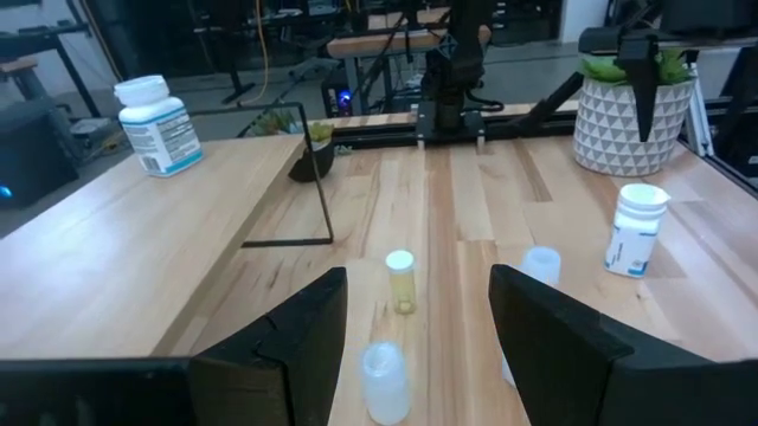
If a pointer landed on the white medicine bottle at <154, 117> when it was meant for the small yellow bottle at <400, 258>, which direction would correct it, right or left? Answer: Right.
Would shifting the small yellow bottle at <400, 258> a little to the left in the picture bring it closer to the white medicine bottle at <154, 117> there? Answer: Yes.
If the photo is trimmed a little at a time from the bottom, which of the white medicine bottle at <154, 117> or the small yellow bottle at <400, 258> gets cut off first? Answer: The small yellow bottle.
